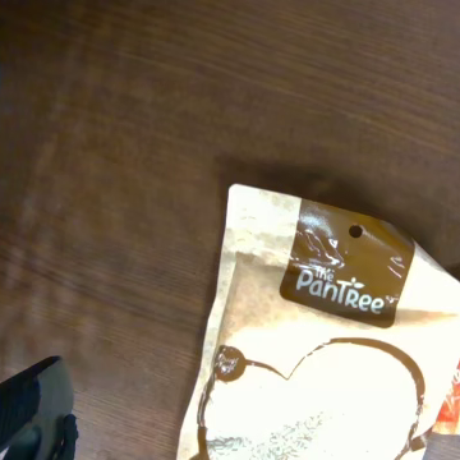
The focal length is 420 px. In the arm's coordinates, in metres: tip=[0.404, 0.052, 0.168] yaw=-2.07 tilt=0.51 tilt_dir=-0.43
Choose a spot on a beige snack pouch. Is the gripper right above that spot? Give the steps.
Beige snack pouch: at (341, 317)
Where the gripper would land: (285, 300)
Gap right in the image ~ 0.033 m
Gap up in the image ~ -0.009 m
Image right, in the arm's axes = (cos(yaw), sin(yaw)) = (cos(-2.07), sin(-2.07)) = (-0.479, -0.878)
Image up, in the arm's axes = (-sin(yaw), cos(yaw)) = (0.878, -0.479)
Move = gap right * image right + gap up * image up = 0.033 * (-0.479, -0.878) + (-0.009) * (0.878, -0.479) = (-0.024, -0.025) m
New position = tip + move = (0.404, 0.052) + (-0.024, -0.025) = (0.380, 0.027) m
Distance to move = sqrt((-0.024)**2 + (-0.025)**2) = 0.035 m
Lined up (within 0.02 m)? 0.035 >= 0.02, so no
